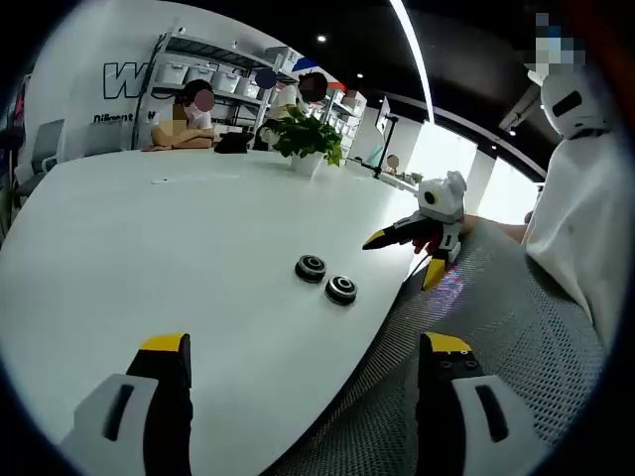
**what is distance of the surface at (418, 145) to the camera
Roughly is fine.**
4.70 m

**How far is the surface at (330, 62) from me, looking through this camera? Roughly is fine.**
3.13 m

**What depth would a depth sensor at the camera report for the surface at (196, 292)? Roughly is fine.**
0.21 m

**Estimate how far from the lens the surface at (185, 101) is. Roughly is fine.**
0.85 m

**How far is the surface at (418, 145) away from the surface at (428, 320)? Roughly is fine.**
5.86 m

